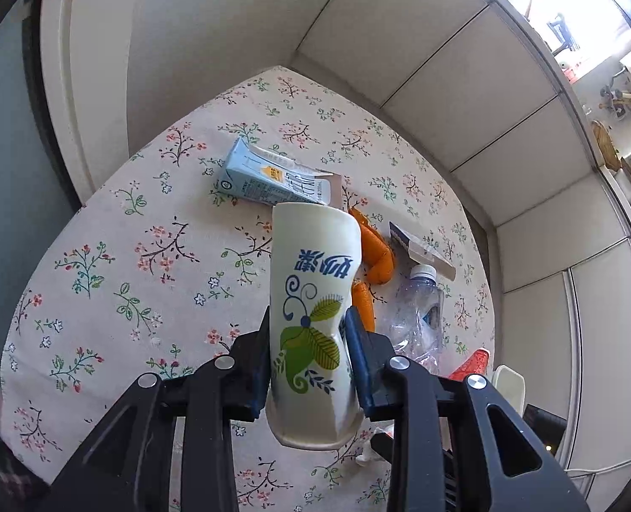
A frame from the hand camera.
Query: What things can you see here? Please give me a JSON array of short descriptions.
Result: ["white container with a blue and green leafy design", "light blue box", "orange carrot-like items", "clear plastic bottle", "red item", "floral tablecloth", "black gripper jaws"]
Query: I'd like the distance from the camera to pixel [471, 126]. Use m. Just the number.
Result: 0.761
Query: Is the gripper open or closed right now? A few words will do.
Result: Partly open, around a white container
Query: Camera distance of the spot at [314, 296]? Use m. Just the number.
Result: 0.088
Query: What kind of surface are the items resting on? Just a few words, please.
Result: A table with a floral cloth
